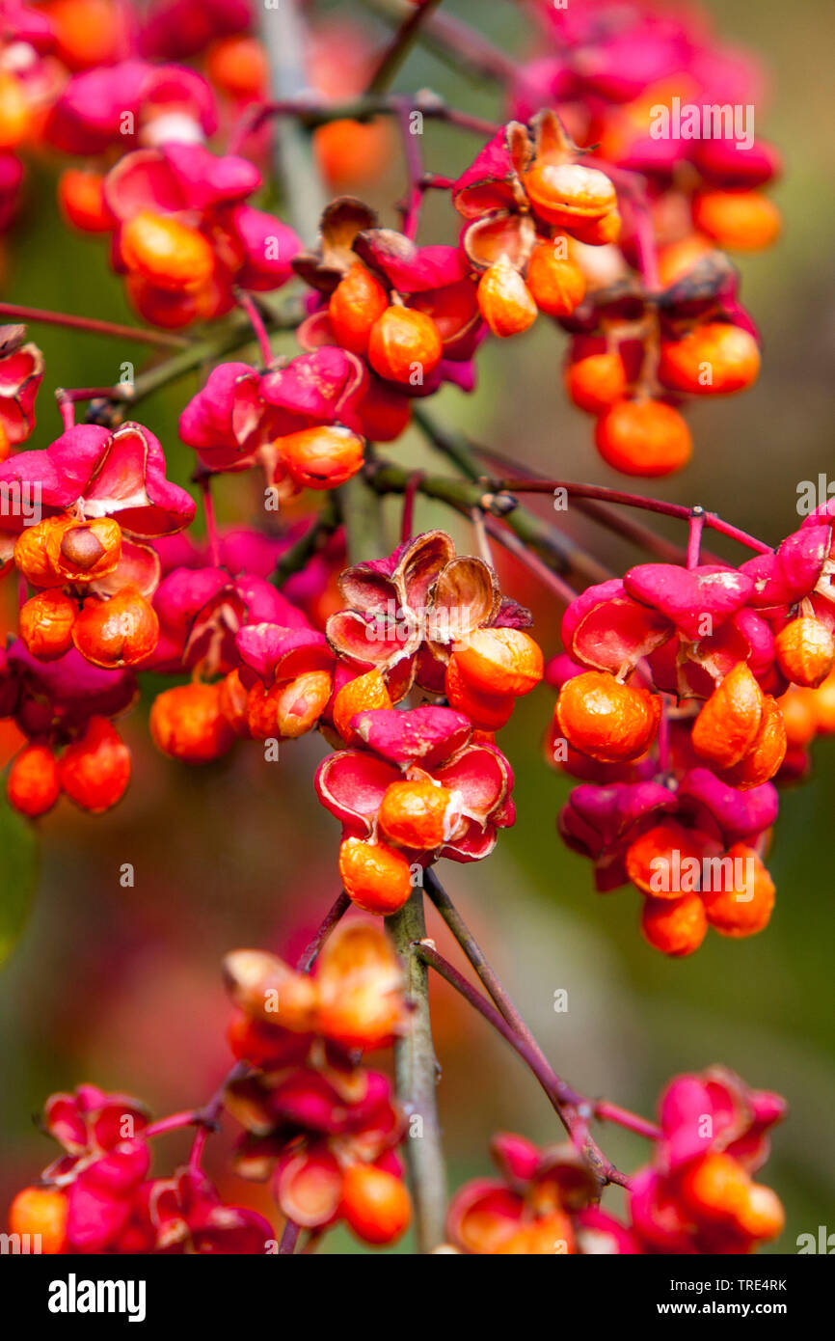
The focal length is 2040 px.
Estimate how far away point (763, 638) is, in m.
0.150
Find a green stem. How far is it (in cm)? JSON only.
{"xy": [418, 1082], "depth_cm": 14.2}
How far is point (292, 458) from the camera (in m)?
0.160
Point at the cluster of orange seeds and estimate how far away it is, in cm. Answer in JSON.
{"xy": [68, 601], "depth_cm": 15.5}
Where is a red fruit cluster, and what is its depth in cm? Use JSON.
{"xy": [322, 1083], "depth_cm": 13.5}
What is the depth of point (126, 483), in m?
0.156
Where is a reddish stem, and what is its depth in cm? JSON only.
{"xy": [632, 502], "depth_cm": 15.3}
